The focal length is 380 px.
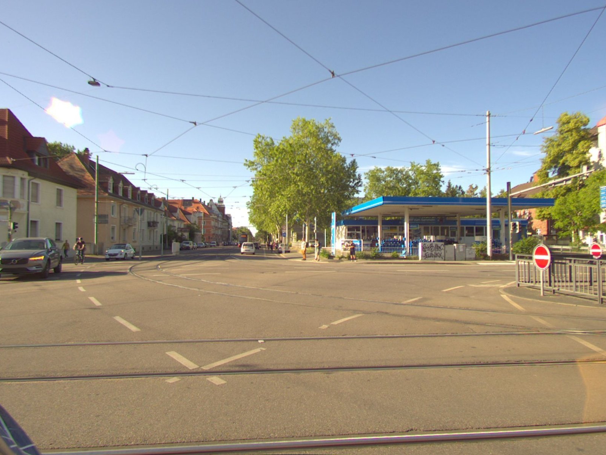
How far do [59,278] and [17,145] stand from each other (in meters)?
24.2

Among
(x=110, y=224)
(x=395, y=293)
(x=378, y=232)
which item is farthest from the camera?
(x=110, y=224)

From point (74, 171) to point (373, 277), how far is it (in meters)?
48.5

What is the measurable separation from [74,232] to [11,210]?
1064 centimetres

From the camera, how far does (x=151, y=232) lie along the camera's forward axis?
65794 millimetres

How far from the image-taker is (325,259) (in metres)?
32.1

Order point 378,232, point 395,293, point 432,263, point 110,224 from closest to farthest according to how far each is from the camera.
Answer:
point 395,293, point 432,263, point 378,232, point 110,224

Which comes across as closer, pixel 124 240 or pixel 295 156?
pixel 295 156

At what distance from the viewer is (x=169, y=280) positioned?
15.6 meters

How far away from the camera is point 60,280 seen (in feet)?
51.8

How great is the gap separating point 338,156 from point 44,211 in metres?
31.3

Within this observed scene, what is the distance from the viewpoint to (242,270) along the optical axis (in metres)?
21.5

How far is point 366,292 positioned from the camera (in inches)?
437

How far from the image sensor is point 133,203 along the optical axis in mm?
61338

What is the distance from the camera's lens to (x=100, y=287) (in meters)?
13.0

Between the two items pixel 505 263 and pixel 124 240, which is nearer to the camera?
pixel 505 263

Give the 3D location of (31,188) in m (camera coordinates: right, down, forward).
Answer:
(-23.71, -3.34, 32.58)

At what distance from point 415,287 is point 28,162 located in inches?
1437

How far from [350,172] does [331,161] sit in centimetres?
271

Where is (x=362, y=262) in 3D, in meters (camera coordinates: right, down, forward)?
(4.79, 2.71, 30.42)

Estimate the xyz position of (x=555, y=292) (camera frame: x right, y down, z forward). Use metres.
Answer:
(6.87, 1.73, 10.40)

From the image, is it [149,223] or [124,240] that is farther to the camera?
[149,223]

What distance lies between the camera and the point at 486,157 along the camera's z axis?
31.5 metres
